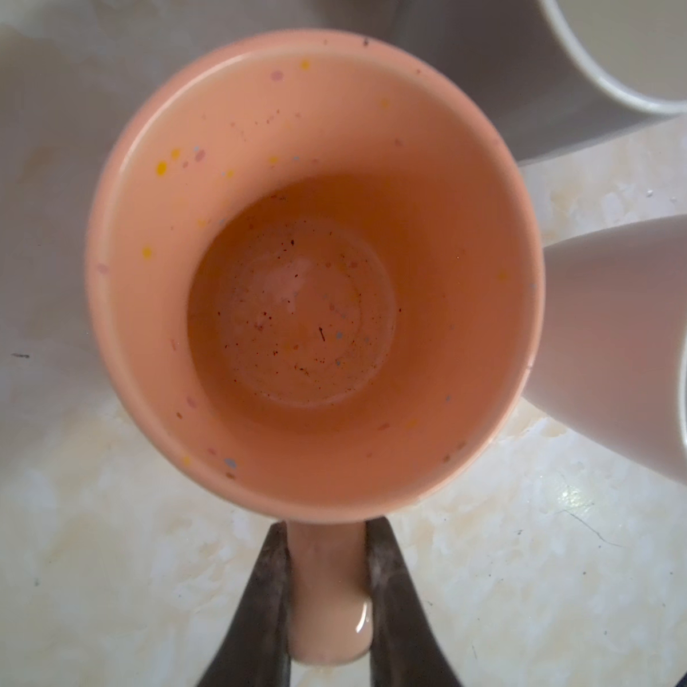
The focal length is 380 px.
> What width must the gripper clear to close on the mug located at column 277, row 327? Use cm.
8.3
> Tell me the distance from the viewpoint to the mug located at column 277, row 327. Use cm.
13.4
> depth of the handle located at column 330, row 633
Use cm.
7.8
